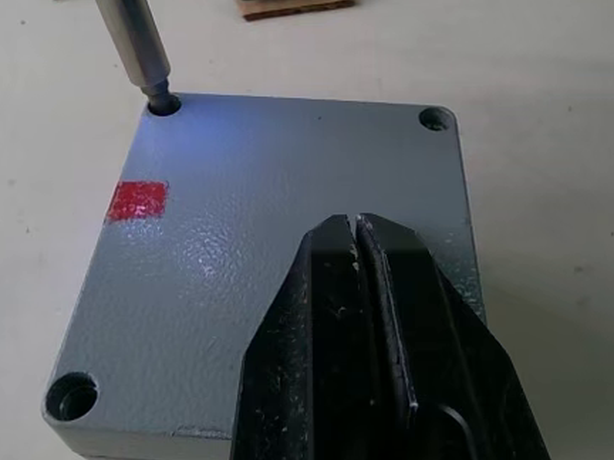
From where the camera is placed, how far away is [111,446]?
9.5cm

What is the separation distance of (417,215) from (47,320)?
113 millimetres

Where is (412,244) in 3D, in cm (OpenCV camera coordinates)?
(1.6, 0.2, 8.7)

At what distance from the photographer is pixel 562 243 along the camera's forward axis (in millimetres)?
179

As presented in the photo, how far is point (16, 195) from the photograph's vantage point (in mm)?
186

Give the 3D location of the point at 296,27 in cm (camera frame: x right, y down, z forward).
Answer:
(-0.5, -8.8, 23.8)

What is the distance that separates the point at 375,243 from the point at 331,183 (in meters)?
0.029

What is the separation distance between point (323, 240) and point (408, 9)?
18.9 cm

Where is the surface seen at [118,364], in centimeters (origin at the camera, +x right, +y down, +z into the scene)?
(-3.1, 2.2, 9.5)

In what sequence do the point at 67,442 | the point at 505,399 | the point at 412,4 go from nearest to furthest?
the point at 505,399, the point at 67,442, the point at 412,4

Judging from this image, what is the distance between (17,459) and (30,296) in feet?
0.150

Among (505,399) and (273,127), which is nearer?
(505,399)

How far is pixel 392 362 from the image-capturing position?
0.065 m

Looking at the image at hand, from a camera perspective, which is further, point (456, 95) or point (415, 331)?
point (456, 95)

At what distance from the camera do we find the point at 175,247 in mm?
107

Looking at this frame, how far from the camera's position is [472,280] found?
101 millimetres

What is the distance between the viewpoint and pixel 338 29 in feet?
0.779

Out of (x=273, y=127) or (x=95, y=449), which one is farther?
(x=273, y=127)

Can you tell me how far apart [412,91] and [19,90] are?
0.509ft

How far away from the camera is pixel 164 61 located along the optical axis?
12.3 cm

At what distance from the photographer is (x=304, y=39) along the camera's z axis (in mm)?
233

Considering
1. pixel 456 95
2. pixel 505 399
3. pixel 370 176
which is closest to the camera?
pixel 505 399
